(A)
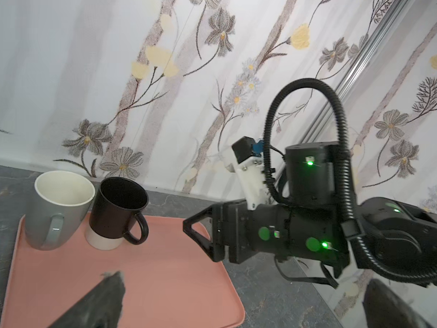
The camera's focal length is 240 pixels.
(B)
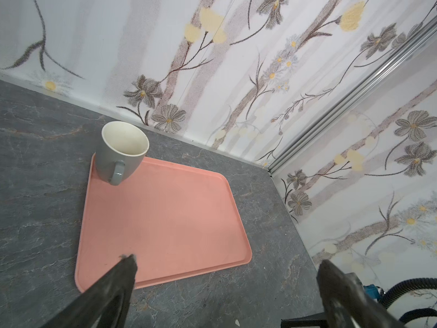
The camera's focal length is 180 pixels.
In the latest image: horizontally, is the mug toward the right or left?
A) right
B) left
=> B
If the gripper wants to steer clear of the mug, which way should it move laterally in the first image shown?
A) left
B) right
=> B
